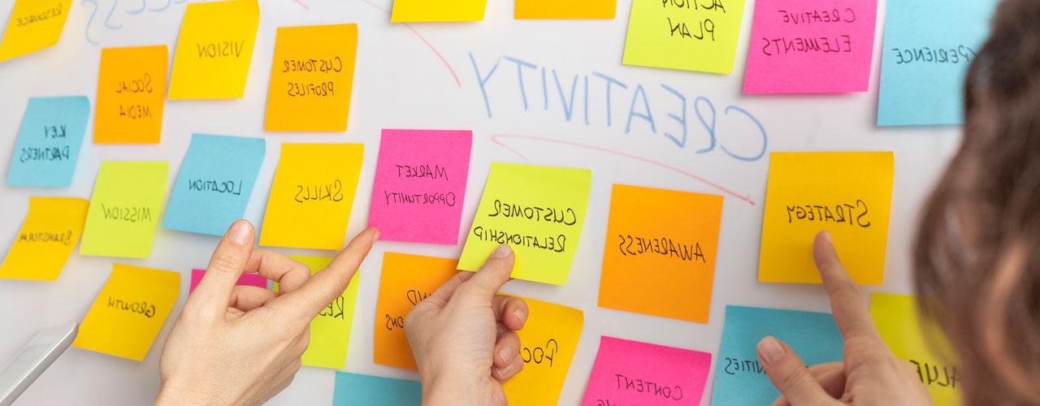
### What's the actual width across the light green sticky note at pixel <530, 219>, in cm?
8.3cm

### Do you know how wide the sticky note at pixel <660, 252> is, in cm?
7.6cm

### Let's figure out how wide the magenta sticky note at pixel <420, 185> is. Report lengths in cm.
7.7cm

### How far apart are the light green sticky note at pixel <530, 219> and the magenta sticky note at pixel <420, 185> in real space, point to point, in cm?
8.4cm

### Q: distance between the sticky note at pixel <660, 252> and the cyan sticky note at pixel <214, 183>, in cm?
33.8cm

